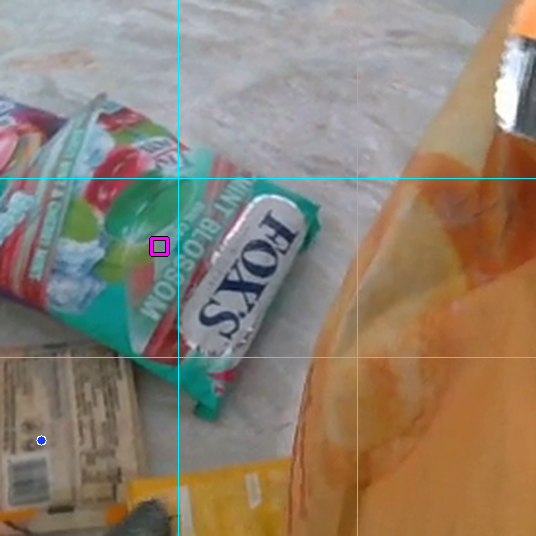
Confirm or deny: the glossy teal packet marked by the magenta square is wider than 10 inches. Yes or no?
No
